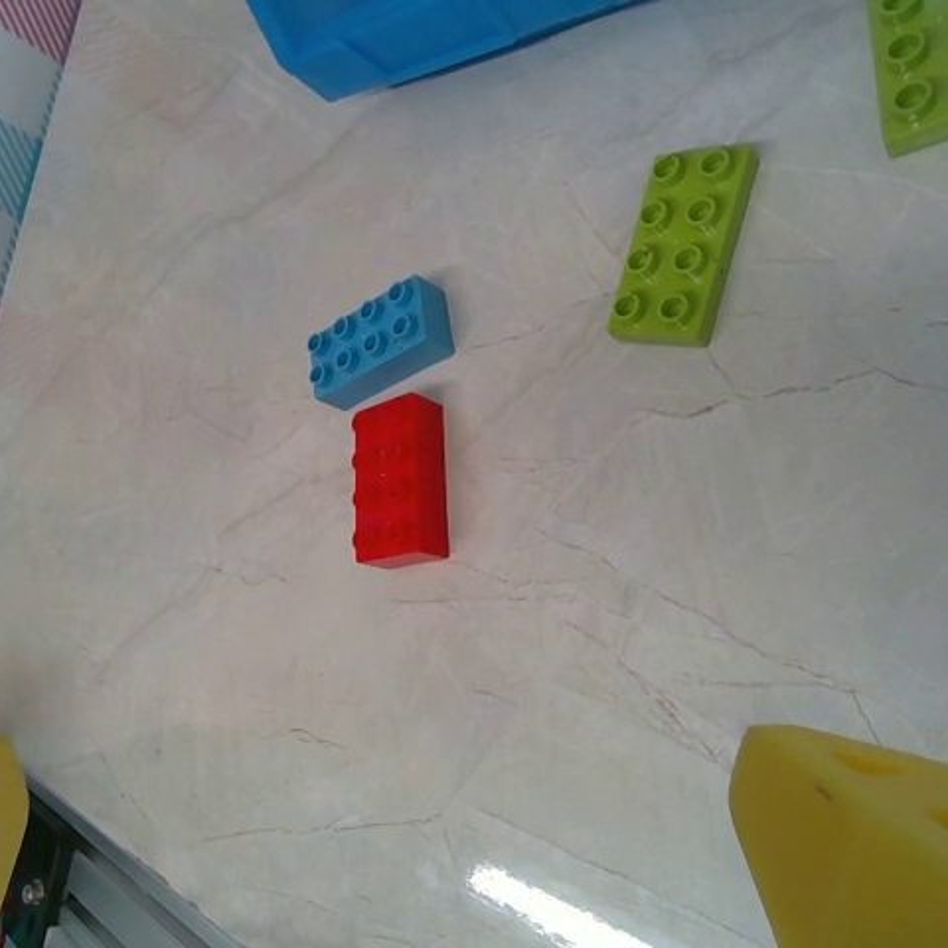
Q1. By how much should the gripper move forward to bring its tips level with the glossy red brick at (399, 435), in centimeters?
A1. 21.0 centimeters

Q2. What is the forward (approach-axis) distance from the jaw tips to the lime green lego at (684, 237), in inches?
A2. 7.4 inches

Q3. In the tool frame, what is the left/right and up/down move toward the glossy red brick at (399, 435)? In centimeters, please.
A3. 1.2 centimeters to the right; 4.6 centimeters down

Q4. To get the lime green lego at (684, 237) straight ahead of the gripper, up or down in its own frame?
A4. up

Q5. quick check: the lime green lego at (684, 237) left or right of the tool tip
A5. right

